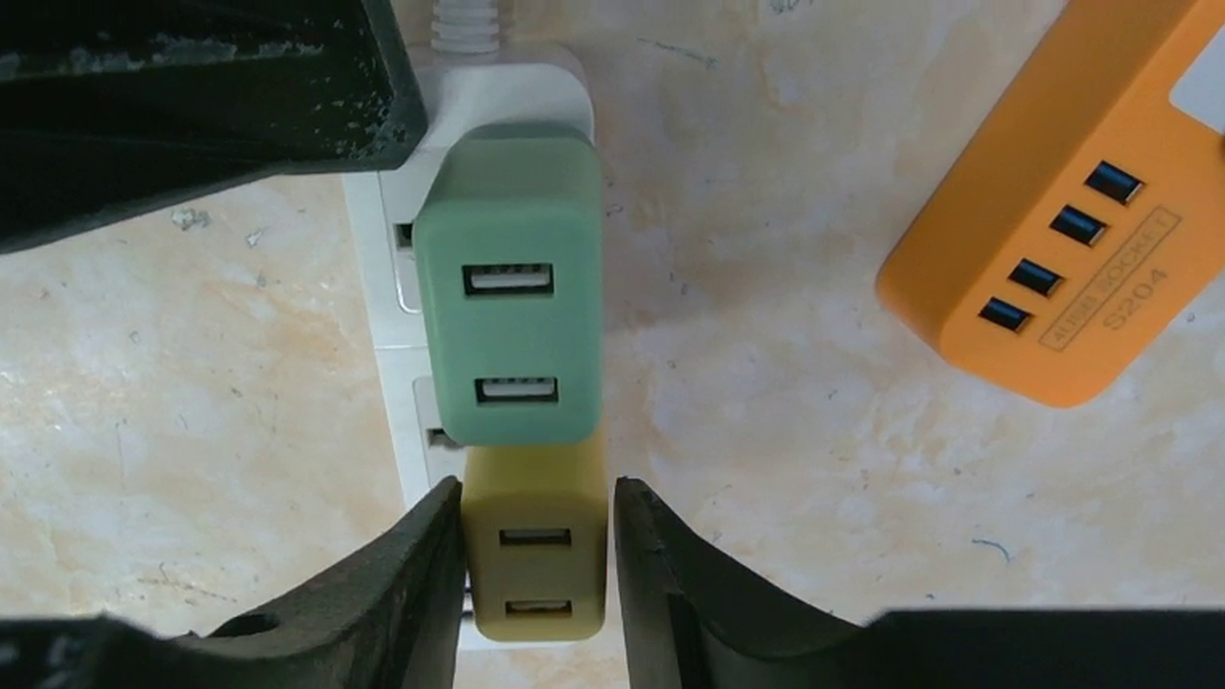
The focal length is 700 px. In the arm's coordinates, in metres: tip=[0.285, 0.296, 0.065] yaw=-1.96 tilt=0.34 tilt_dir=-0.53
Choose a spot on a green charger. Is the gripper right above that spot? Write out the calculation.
Green charger: pixel (509, 220)
Going straight down, the gripper lands at: (545, 486)
Offset right in the picture ~ -0.005 m
Offset up in the picture ~ 0.066 m
Picture right, in the arm's axes = (cos(yaw), sin(yaw)) = (cos(-1.96), sin(-1.96)) = (-0.379, -0.925)
Picture up, in the arm's axes = (-sin(yaw), cos(yaw)) = (0.925, -0.379)
Move = offset right * picture right + offset up * picture up = -0.005 * (-0.379, -0.925) + 0.066 * (0.925, -0.379) = (0.063, -0.020) m
Target = tip + move = (0.285, 0.296) + (0.063, -0.020) = (0.348, 0.276) m
Length of the move = sqrt(0.063**2 + (-0.020)**2) = 0.066 m
Lined up (within 0.02 m)? 0.066 >= 0.02, so no
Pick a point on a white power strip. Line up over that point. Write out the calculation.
White power strip: pixel (519, 84)
Going straight down, the gripper lands at: (545, 486)
Offset right in the picture ~ -0.004 m
Offset up in the picture ~ 0.077 m
Picture right, in the arm's axes = (cos(yaw), sin(yaw)) = (cos(-1.96), sin(-1.96)) = (-0.379, -0.925)
Picture up, in the arm's axes = (-sin(yaw), cos(yaw)) = (0.925, -0.379)
Move = offset right * picture right + offset up * picture up = -0.004 * (-0.379, -0.925) + 0.077 * (0.925, -0.379) = (0.073, -0.025) m
Target = tip + move = (0.285, 0.296) + (0.073, -0.025) = (0.358, 0.271) m
Length of the move = sqrt(0.073**2 + (-0.025)**2) = 0.077 m
Lined up already (within 0.02 m)? 0.077 >= 0.02, so no
